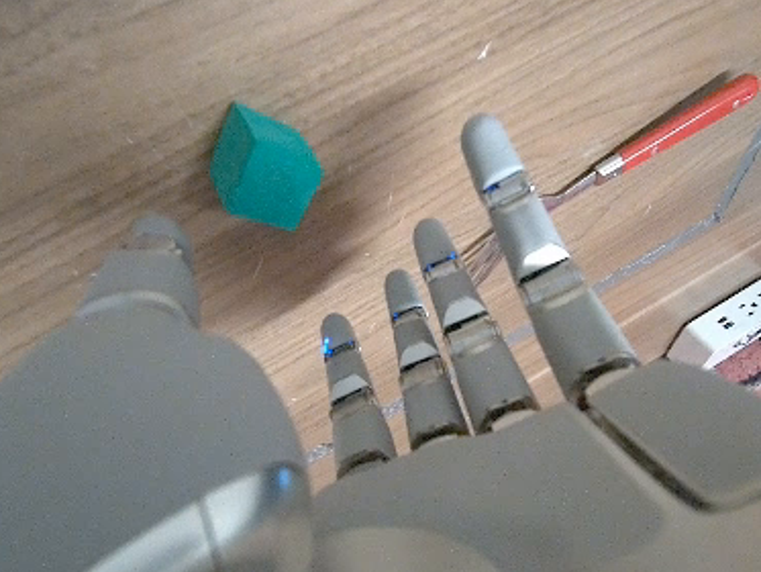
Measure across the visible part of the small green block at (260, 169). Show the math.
Actual span: about 3.5 cm
Endpoints: (214, 149), (313, 193)
Span in pixels = sqrt((313 - 214)^2 + (193 - 149)^2) = 108 px
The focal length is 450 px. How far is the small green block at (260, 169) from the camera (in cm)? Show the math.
Depth = focal length * actual span / span in pixels = 450 * 3.5 / 108 = 14.6 cm
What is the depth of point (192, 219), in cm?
17.4
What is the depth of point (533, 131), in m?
0.228
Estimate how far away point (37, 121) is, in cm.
13.2
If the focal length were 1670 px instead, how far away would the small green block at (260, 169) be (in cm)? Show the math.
Depth = focal length * actual span / span in pixels = 1670 * 3.5 / 108 = 54.1 cm
